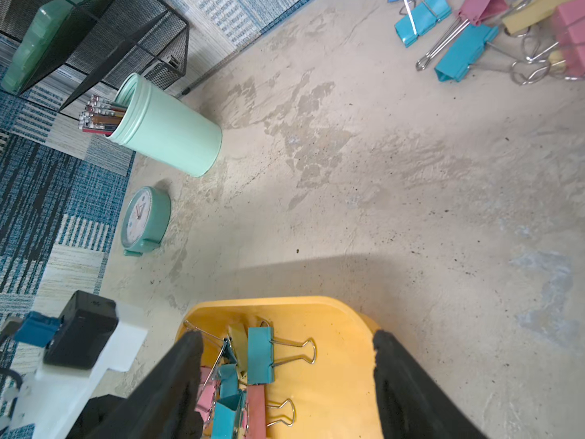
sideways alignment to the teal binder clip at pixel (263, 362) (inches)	left by 1
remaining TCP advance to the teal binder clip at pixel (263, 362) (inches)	5
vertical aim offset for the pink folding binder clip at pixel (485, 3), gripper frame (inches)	up by 5
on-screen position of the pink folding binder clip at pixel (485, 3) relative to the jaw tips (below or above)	above
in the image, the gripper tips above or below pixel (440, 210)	below
